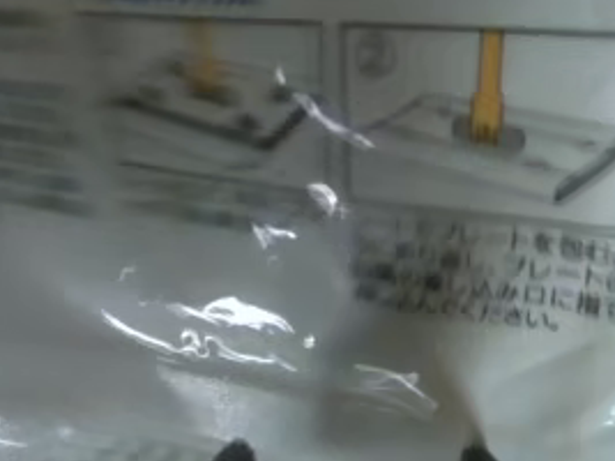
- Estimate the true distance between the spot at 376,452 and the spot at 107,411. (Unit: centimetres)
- 4.7 centimetres
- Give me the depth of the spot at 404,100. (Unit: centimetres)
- 9.4 centimetres
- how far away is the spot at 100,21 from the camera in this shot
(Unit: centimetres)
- 10.1 centimetres
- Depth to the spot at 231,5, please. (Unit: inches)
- 3.8 inches
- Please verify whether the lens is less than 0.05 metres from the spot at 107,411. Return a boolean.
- false
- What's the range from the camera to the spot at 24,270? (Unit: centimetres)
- 12.3 centimetres
